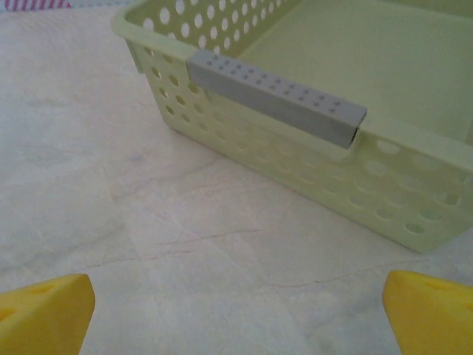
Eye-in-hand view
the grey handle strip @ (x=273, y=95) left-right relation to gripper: Right
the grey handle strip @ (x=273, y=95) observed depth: 116 millimeters
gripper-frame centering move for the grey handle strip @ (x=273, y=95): Right 14 millimeters, up 51 millimeters
